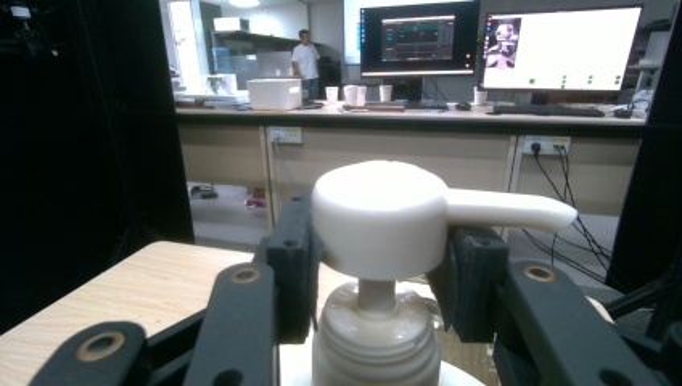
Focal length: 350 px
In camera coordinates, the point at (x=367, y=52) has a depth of 1.8 meters.
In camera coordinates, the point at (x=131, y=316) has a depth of 0.5 meters.
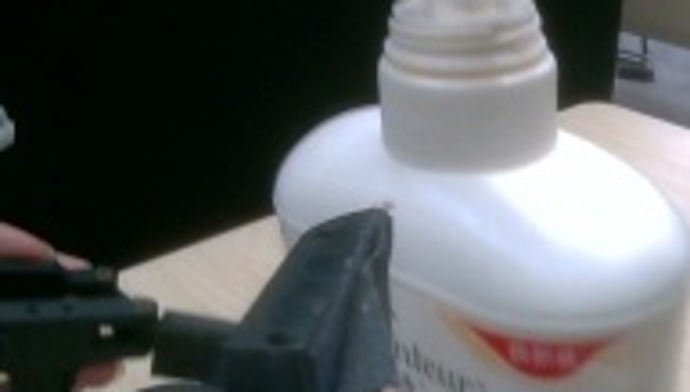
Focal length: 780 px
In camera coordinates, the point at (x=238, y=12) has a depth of 1.2 meters.
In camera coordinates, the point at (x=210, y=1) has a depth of 1.2 meters.
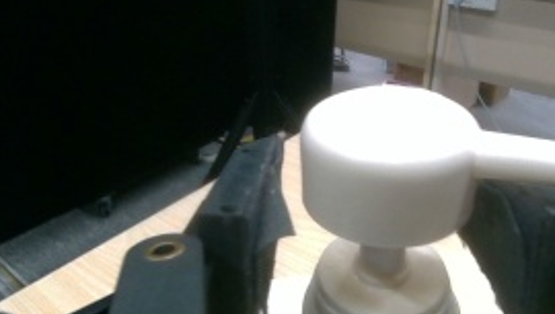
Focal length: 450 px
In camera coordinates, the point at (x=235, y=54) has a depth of 1.5 meters.
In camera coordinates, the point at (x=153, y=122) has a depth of 1.4 meters.
